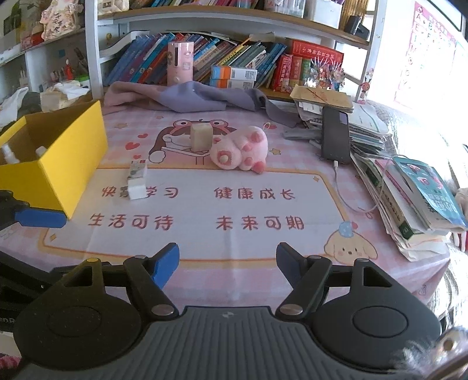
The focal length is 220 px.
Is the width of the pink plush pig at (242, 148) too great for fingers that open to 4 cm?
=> Yes
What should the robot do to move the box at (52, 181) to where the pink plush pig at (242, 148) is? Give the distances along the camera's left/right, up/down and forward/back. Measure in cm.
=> Right by 27 cm / up by 6 cm / forward by 14 cm
